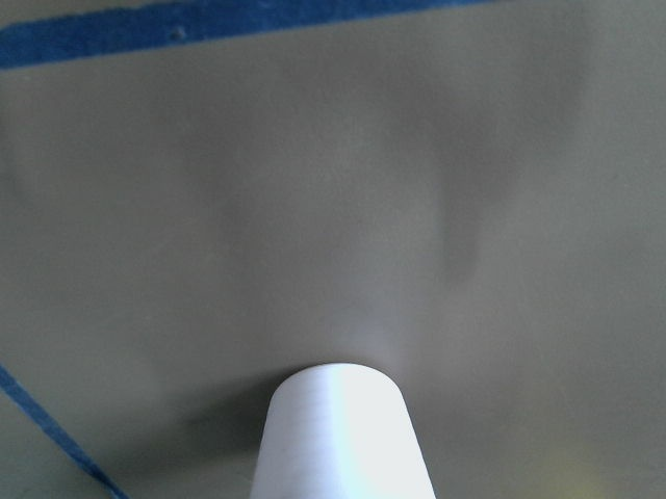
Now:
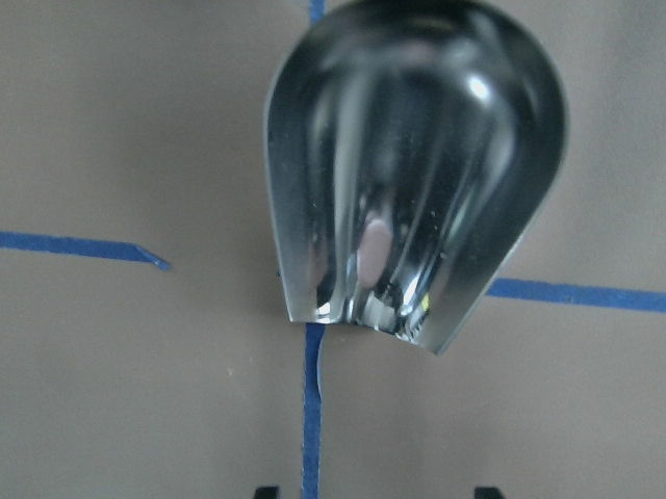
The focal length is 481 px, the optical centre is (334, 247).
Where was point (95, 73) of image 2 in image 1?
out of view
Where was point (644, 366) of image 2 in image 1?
[363, 130]
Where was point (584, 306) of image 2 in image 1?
[213, 39]
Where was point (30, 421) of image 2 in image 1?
out of view
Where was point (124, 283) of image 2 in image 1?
out of view
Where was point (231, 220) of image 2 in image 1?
out of view
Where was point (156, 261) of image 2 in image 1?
out of view
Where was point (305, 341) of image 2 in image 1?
out of view
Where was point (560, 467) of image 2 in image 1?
[315, 306]
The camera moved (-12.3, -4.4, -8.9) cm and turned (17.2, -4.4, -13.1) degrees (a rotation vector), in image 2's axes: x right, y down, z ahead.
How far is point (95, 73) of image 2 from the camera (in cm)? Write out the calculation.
Same point in image 1: out of view, so can't triangulate
Depth by eye ≈ 20.5 cm
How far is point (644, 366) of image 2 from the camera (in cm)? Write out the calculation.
Same point in image 1: (363, 130)
Lens distortion: small
Corrected for the turn = (363, 130) rotated by (-17.2, 4.4, 13.1) degrees = (408, 289)
Shift in x = 408 - 644 = -236 px
Pixels from centre = 408 - 334 = 74 px
Depth = (focal length · move right - pixels from centre · move ahead) / shift = (481 · (-12.3) - 74 · (-8.9)) / (-236) = (-5916.3 - (-658.6)) / (-236) = -5257.7 / (-236) = 22.3 cm
